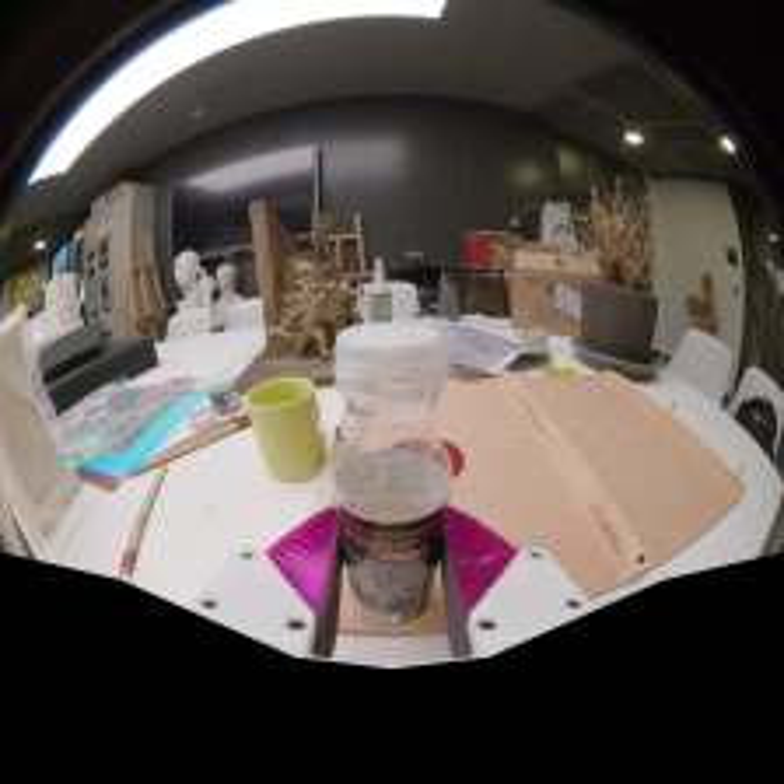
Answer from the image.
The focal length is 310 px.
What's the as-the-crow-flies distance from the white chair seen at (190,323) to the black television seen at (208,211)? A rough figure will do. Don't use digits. one thousand three hundred millimetres
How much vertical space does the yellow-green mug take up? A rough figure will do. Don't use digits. ninety-three millimetres
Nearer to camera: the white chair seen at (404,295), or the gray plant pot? the gray plant pot
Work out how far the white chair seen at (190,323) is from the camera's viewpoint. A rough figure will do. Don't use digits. one thousand five hundred forty-two millimetres
